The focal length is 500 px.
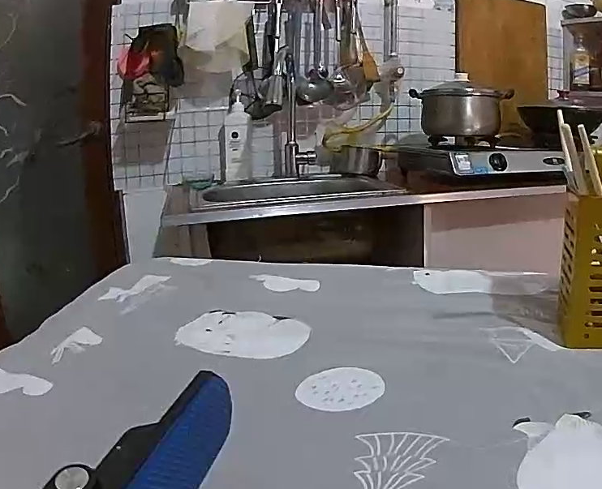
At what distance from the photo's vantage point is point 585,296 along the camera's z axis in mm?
351

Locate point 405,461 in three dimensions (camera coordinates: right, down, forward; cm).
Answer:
(5.3, 12.2, 25.9)

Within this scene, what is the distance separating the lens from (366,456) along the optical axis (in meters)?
0.267

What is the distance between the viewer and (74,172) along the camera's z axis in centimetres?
154.9

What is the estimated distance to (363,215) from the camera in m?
1.258

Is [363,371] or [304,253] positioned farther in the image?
[304,253]

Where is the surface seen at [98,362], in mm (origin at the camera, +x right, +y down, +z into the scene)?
(-173, 95, 387)

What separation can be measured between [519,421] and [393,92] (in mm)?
1522

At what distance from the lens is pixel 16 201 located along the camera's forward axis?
1.523 meters

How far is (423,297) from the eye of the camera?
0.492 meters

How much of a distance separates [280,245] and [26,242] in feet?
3.253

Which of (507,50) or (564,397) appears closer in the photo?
(564,397)

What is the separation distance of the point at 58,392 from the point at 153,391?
78mm

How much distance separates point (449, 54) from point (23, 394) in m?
1.771

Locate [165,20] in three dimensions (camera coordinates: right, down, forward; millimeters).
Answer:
(-477, -705, 1482)

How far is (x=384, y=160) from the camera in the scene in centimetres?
167.1

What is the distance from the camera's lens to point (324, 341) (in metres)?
0.417

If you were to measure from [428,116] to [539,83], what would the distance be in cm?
73.8

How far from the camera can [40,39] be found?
4.654ft

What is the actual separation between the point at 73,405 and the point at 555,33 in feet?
7.067

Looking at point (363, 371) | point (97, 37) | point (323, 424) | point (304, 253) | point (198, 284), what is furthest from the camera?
point (97, 37)

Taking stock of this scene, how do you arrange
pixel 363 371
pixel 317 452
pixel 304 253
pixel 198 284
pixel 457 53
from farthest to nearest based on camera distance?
pixel 457 53, pixel 304 253, pixel 198 284, pixel 363 371, pixel 317 452

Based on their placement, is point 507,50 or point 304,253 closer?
point 304,253
